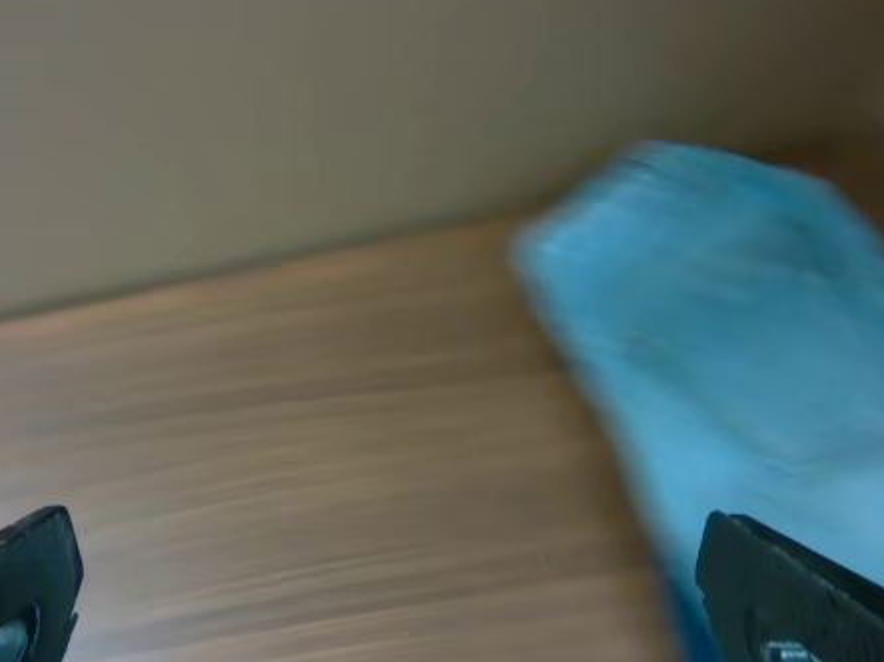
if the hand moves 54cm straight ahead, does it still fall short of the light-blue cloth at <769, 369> No
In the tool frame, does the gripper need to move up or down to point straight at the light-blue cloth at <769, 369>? down
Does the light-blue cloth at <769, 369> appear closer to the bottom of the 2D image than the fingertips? No
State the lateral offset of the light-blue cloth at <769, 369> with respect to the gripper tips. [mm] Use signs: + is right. 197
